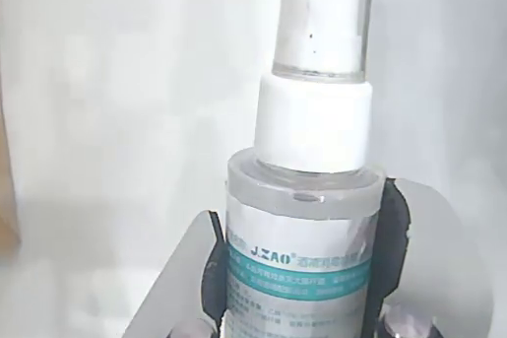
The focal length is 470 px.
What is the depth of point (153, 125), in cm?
26.2
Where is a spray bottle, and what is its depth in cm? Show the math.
Location: (306, 195)
Opposite edges: (228, 198), (375, 221)
Span in the image = √((375 − 228)² + (221 − 198)²) = 149 px
Real span ≈ 3.4 cm
Distance = focal length × real span ÷ span in the image = 470 × 3.4 ÷ 149 = 10.7 cm
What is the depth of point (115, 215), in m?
0.266
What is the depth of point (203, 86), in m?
0.260
